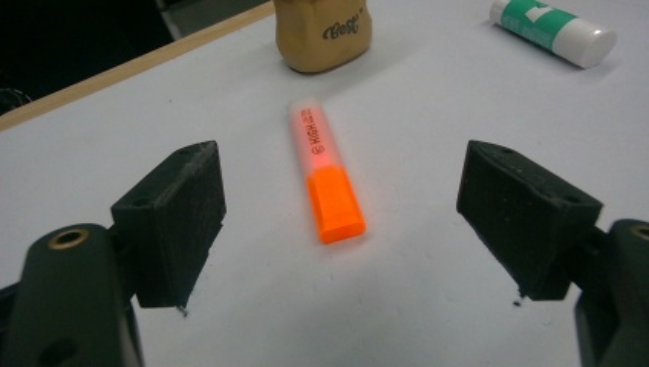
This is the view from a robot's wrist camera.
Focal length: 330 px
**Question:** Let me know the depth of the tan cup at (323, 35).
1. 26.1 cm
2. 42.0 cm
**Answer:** 1

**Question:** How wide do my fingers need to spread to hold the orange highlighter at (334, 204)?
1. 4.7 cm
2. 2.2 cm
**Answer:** 2

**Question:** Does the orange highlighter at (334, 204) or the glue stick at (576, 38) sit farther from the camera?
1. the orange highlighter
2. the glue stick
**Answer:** 2

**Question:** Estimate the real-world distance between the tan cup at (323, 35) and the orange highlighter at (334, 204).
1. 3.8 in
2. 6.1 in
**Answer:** 2

